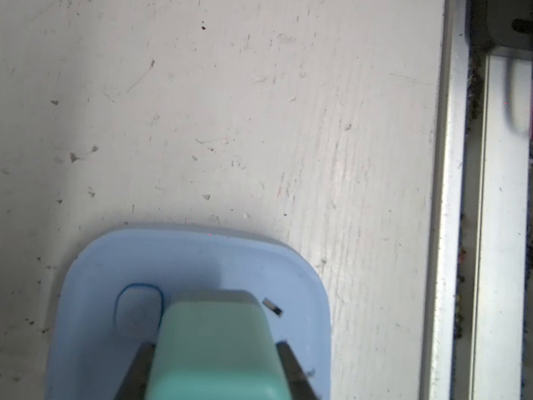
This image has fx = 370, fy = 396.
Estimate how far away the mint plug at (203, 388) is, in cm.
6.4
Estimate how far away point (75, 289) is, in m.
0.130
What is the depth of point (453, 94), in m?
0.173
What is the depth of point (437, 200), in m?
0.168
